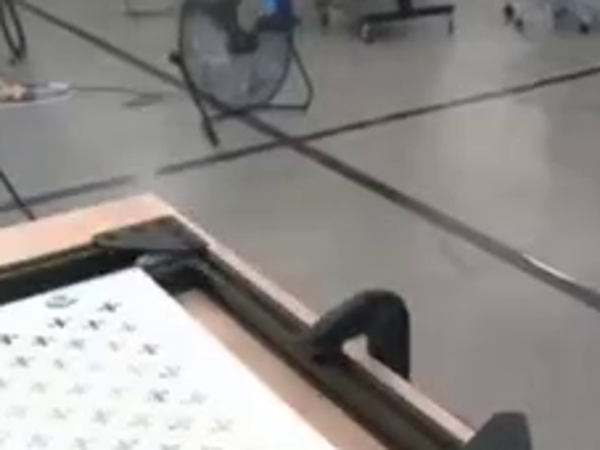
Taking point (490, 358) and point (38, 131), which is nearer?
point (490, 358)

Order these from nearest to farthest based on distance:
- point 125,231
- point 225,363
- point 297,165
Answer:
1. point 225,363
2. point 125,231
3. point 297,165

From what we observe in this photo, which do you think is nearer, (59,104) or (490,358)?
(490,358)

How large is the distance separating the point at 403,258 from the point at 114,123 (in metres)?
1.610

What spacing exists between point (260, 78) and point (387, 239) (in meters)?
1.356

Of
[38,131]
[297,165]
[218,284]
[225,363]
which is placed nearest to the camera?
[225,363]

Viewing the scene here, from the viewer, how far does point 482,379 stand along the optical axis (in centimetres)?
196.2

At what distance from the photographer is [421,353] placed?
2083 mm

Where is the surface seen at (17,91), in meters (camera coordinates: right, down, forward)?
(-1.155, -0.551, 4.066)

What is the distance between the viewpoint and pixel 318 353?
513mm

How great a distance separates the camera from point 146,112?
3.778 metres

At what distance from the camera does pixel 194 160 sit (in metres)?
3.301

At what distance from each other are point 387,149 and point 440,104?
1.871 feet

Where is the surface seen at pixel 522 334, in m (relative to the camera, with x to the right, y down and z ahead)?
(0.561, 0.276, 2.124)

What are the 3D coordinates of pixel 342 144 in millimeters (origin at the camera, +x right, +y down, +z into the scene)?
(174, -303, 3368)

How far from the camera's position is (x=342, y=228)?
2716 millimetres

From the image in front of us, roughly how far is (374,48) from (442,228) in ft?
6.590

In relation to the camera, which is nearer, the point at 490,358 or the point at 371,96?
the point at 490,358

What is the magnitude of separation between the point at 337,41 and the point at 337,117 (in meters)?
1.125

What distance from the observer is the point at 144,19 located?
499.3cm

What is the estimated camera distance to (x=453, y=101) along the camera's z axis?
147.03 inches

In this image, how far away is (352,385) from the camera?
0.495 metres

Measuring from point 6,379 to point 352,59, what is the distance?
4.119m
